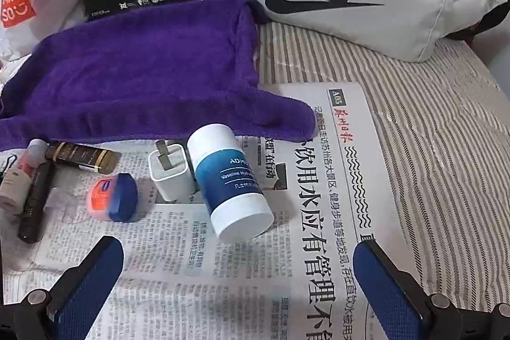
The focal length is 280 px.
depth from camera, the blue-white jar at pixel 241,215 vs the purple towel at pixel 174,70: closer
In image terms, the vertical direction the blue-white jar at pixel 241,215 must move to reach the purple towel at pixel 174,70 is up.
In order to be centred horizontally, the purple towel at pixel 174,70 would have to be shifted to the right.
